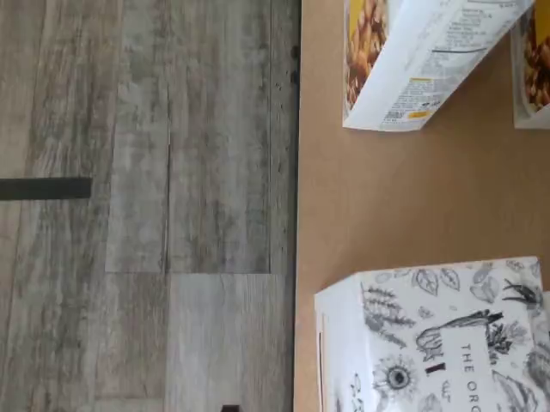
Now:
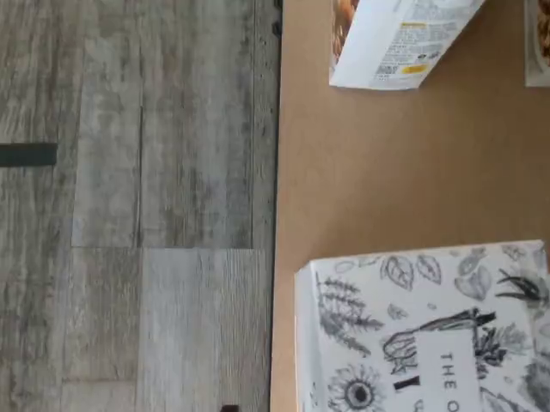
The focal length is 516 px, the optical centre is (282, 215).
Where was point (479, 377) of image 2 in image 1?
[491, 362]
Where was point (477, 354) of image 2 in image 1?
[489, 345]
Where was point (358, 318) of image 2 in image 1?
[396, 318]
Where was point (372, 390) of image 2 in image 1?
[408, 374]
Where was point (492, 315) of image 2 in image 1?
[500, 314]
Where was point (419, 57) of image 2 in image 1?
[423, 104]
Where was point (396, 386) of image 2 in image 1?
[427, 371]
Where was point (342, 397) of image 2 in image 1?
[384, 380]
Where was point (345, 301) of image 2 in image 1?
[385, 305]
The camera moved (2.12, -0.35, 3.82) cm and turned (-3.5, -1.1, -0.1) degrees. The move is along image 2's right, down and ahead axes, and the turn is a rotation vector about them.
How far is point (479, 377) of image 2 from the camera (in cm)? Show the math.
Same point in image 1: (491, 362)
Lens distortion: small
Corrected for the turn = (491, 362) rotated by (3.5, 1.1, 0.1) degrees = (499, 330)
Disparity in y = 330 - 377 = -47 px
Pixels from centre = 330 - 215 = 115 px
Depth = (focal length * move down - pixels from centre * move ahead) / disparity = (516 * (-0.35) - 115 * 3.82) / (-47) = (-180.6 - 439.3) / (-47) = -619.9 / (-47) = 13.2 cm
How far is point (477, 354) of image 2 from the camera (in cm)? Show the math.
Same point in image 1: (489, 345)
Lens distortion: small
Corrected for the turn = (489, 345) rotated by (3.5, 1.1, 0.1) degrees = (498, 313)
Disparity in y = 313 - 354 = -41 px
Pixels from centre = 313 - 215 = 98 px
Depth = (focal length * move down - pixels from centre * move ahead) / disparity = (516 * (-0.35) - 98 * 3.82) / (-41) = (-180.6 - 374.36) / (-41) = -554.96 / (-41) = 13.5 cm
